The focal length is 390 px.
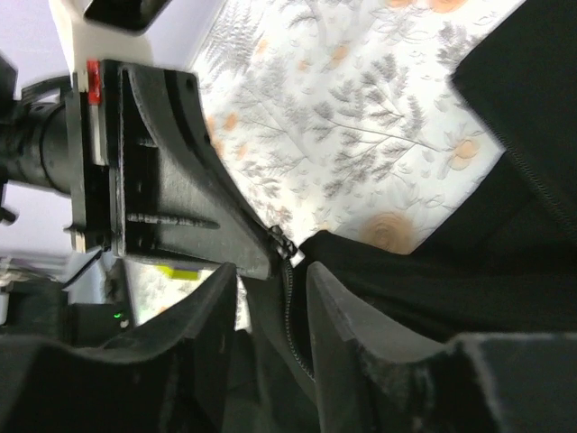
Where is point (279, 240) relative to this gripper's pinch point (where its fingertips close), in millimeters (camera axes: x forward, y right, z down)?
(55, 2, -8)

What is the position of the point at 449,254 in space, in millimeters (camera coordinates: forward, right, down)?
(202, 82, 20)

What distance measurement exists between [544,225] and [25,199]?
2.542 ft

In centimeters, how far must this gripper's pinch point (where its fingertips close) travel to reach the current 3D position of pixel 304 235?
15.1

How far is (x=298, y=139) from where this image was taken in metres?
0.324

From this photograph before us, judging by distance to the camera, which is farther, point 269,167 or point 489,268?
point 269,167

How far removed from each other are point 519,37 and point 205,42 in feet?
1.273

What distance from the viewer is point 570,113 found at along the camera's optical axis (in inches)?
6.73

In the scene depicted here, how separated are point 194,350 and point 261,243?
120mm

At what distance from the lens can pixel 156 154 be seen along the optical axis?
0.197 m

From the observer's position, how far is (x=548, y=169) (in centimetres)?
17.2

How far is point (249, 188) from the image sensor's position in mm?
363

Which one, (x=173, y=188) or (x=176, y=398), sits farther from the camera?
(x=173, y=188)

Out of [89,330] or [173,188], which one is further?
[89,330]

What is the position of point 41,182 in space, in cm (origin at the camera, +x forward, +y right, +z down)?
(21.9, -14.3, -2.0)

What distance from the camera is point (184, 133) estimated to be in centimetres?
21.0

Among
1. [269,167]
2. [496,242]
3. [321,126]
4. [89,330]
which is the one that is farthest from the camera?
[89,330]

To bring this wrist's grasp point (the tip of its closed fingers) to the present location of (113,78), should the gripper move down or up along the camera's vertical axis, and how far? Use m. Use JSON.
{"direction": "up", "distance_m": 0.086}

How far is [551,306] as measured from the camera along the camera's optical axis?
158 mm

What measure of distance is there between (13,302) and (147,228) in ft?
1.059

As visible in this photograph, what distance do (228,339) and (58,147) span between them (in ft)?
0.489

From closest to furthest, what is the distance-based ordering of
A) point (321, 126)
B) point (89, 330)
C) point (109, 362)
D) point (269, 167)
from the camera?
1. point (109, 362)
2. point (321, 126)
3. point (269, 167)
4. point (89, 330)

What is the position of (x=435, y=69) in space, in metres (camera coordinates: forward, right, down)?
(0.243, 0.090, -0.090)

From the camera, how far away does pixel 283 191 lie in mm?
326

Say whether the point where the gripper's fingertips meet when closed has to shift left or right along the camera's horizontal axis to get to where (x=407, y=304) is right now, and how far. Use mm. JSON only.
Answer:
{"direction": "right", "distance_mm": 63}

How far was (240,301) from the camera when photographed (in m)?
0.341

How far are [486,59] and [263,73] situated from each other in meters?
0.218
